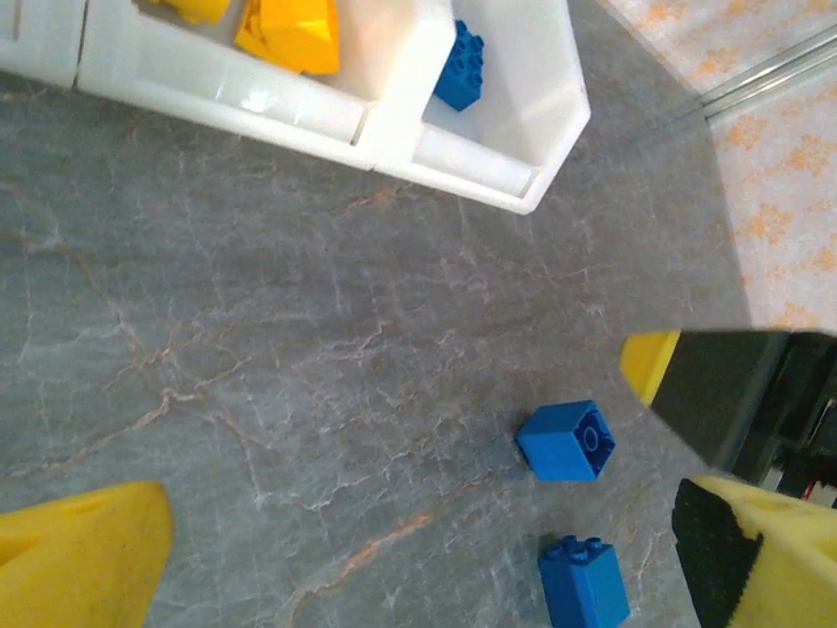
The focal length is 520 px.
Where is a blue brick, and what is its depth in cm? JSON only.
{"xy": [568, 444], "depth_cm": 27.3}
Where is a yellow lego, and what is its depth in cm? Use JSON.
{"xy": [294, 33], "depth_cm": 22.0}
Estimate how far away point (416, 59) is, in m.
0.217
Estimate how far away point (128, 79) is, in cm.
17.1
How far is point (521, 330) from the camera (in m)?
0.334
